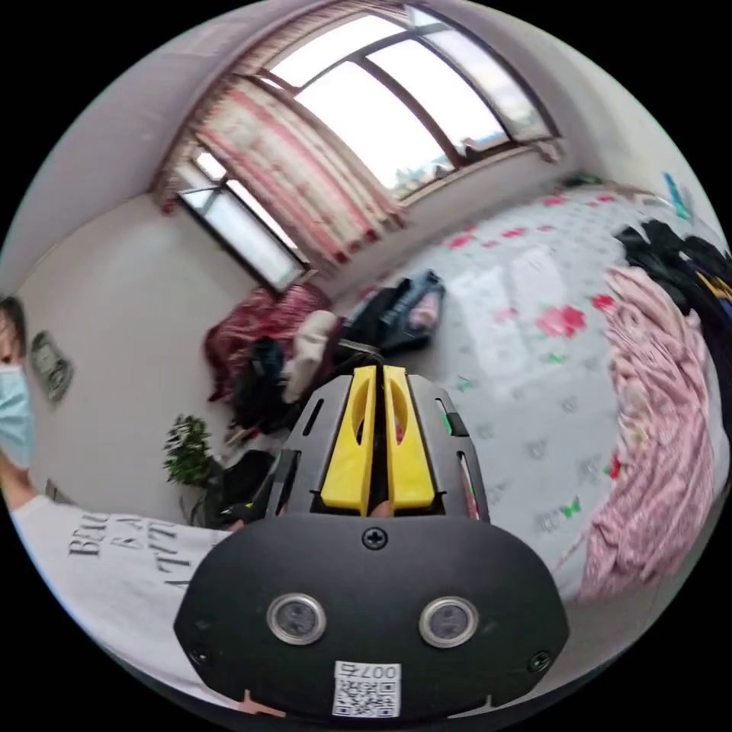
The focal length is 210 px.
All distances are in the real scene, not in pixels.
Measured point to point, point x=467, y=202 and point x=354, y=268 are 1132 millimetres apart.
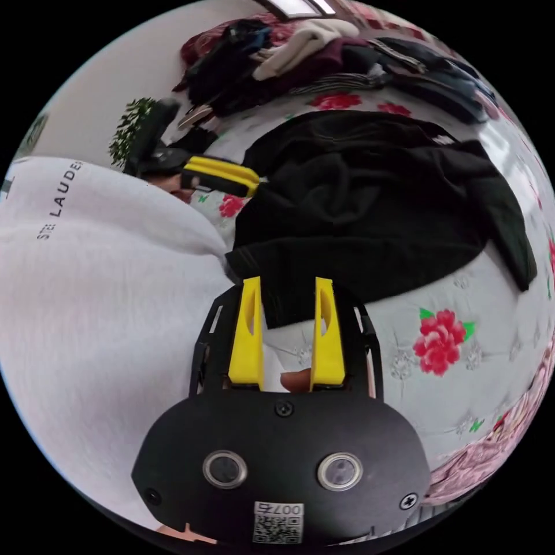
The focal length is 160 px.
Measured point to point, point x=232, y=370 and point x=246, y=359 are 8 millimetres apart.
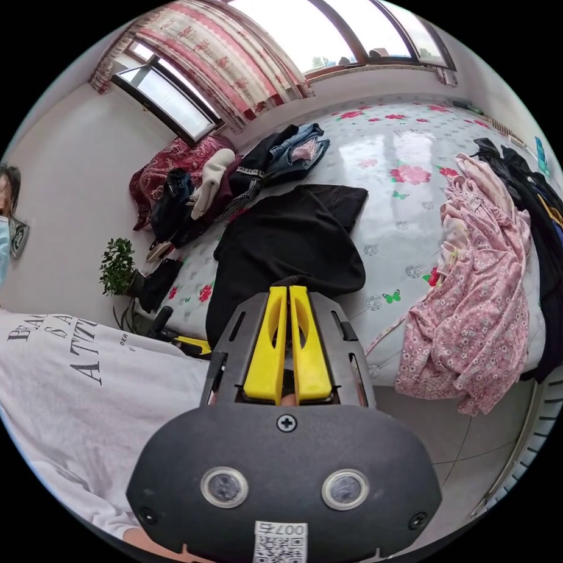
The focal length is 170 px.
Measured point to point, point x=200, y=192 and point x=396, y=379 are 1068 millimetres apart.
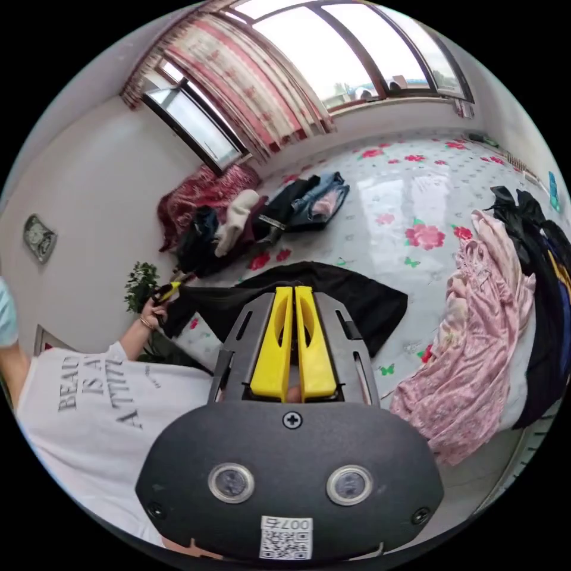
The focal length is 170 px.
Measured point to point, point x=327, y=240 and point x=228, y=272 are 647 millimetres apart.
